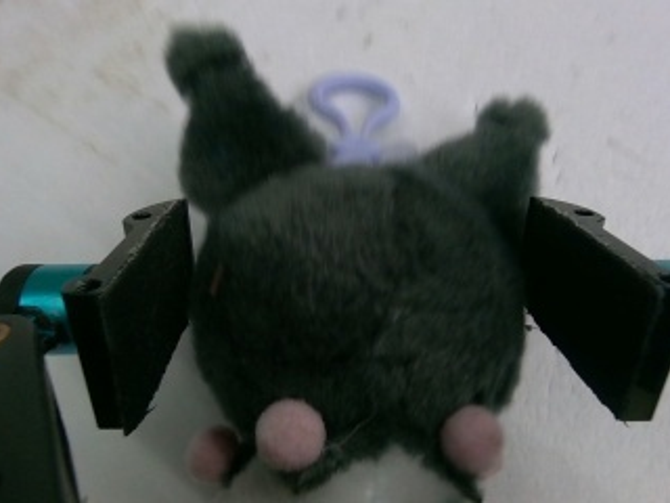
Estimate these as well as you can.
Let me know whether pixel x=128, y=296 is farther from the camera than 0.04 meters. Yes
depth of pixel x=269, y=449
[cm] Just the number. 6.7
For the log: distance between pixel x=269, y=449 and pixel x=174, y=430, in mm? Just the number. 51
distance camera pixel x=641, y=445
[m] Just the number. 0.114
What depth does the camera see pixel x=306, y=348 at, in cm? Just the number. 7.0
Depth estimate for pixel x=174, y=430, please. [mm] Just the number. 107
